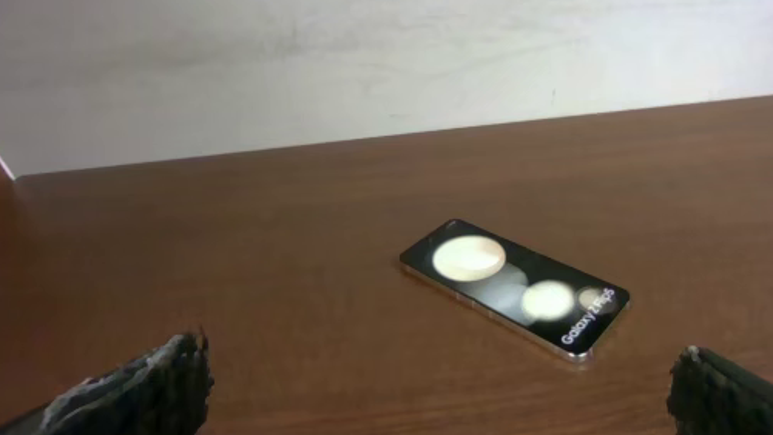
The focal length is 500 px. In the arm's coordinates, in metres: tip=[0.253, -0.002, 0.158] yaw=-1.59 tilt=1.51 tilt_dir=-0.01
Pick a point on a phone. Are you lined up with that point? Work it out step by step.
Phone: at (553, 303)
Where the gripper would land if lowered vertically: below the picture
Gap right in the picture ≈ 0.049 m
Gap up in the picture ≈ 0.190 m
Picture right, in the arm's axes = (cos(yaw), sin(yaw)) = (cos(-1.59), sin(-1.59)) = (-0.019, -1.000)
Picture up, in the arm's axes = (-sin(yaw), cos(yaw)) = (1.000, -0.019)
Move = gap right · picture right + gap up · picture up = 0.049 · (-0.019, -1.000) + 0.190 · (1.000, -0.019) = (0.189, -0.053) m
Target = tip + move = (0.253, -0.002) + (0.189, -0.053) = (0.442, -0.055) m
Distance to move = √(0.189² + (-0.053)²) = 0.196 m
Lined up (within 0.02 m)? 0.196 ≥ 0.02, so no
